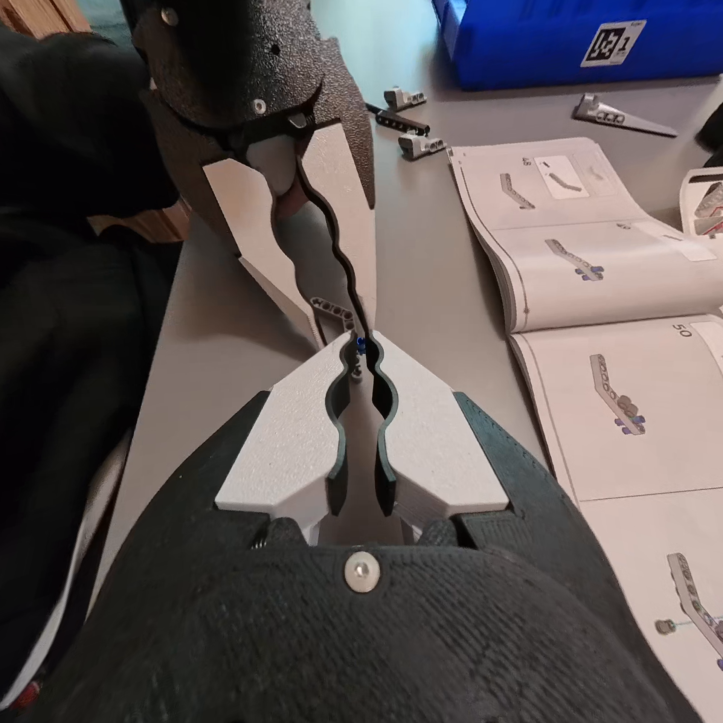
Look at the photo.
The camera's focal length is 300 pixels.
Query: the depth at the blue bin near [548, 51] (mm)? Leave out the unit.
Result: 281
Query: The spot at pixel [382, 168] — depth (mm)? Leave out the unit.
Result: 265
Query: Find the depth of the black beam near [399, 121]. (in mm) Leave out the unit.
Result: 284
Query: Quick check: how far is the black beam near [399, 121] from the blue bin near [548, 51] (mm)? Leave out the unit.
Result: 152
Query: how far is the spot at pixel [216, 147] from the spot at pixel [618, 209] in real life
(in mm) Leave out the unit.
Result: 275
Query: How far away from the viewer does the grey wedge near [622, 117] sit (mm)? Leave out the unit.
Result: 273
